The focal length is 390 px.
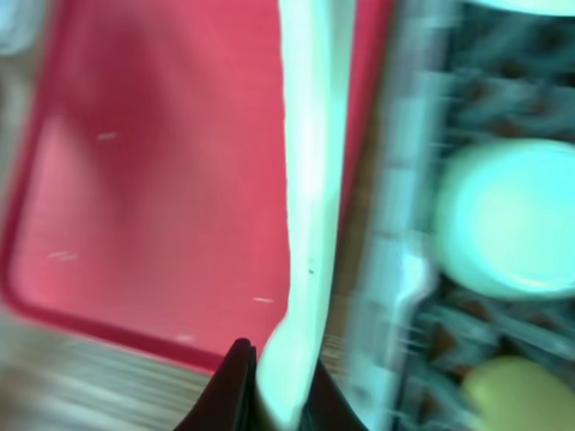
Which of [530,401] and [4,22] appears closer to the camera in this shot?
[530,401]

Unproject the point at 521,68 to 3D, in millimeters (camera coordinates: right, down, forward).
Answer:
(192, -120, 324)

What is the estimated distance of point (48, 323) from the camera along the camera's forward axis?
1.163 feet

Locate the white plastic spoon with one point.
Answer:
[312,180]

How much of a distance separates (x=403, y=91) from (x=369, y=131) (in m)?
0.04

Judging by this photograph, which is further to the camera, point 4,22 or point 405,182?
point 4,22

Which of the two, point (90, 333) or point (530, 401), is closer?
point (530, 401)

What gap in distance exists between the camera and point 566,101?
324mm

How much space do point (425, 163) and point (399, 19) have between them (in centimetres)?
14.5

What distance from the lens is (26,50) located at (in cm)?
37.1

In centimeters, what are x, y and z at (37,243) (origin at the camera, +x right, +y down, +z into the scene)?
(-23.9, 2.7, 36.0)

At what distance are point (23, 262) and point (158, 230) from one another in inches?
5.45

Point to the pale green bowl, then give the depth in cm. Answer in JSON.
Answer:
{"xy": [527, 216], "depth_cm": 24.8}

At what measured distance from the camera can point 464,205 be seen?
0.863 ft

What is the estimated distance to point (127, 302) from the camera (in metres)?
0.35

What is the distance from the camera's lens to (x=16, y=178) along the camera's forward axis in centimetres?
36.3

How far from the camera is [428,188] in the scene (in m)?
0.29

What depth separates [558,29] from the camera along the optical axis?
0.31 m

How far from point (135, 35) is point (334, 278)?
0.29 meters
